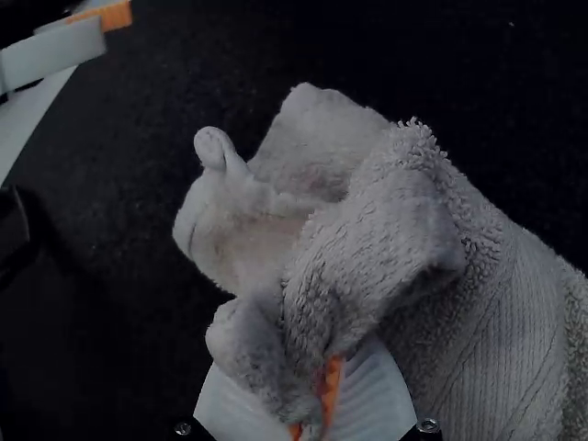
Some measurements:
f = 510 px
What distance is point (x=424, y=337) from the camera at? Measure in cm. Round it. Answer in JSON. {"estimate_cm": 12}
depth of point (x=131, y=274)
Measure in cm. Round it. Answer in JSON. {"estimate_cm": 26}
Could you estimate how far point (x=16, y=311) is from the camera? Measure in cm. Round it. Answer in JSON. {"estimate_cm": 34}
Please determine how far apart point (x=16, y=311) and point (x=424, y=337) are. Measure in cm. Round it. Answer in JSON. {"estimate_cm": 34}
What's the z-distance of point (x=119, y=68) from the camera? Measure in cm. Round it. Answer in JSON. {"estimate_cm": 35}
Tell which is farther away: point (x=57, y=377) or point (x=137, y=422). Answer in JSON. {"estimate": "point (x=57, y=377)"}
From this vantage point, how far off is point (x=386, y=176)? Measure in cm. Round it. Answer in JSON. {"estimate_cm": 12}
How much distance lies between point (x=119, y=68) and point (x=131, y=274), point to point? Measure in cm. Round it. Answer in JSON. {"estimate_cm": 18}
